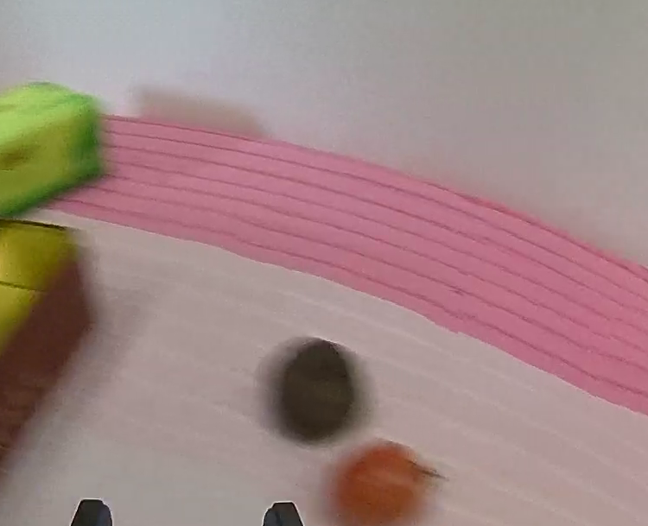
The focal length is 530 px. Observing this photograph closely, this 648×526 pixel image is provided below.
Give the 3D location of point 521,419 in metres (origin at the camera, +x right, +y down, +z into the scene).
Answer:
(0.097, 0.067, 0.235)

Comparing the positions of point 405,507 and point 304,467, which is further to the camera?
point 304,467

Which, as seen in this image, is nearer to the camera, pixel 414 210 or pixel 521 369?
pixel 521 369

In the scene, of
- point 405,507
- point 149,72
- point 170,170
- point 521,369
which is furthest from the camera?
point 149,72

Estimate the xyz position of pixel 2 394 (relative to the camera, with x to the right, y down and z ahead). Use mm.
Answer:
(-119, 46, 168)

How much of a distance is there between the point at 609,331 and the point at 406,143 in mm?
191

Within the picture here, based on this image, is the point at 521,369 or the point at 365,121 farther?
the point at 365,121

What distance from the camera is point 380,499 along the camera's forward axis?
0.566ft

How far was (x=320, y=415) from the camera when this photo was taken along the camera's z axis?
0.200 meters

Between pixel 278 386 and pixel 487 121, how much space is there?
0.256 meters

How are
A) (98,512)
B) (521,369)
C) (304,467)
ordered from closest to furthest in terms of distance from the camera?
(98,512) → (304,467) → (521,369)

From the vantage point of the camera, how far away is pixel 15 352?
0.174m

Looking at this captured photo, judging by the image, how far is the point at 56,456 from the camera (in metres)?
0.185

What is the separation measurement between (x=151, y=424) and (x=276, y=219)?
165 mm

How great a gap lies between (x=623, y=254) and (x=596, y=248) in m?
0.027

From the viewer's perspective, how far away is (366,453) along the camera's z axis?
7.21 inches

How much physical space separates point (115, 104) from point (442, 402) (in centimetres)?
38.3

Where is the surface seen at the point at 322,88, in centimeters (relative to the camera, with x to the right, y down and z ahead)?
(0.5, -13.1, 38.8)

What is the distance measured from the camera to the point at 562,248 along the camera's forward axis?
0.353 meters

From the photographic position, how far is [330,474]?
0.653ft

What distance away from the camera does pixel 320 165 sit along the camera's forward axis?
1.296 feet

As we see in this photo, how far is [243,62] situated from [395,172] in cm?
14.1

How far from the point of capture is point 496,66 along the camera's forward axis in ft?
1.100
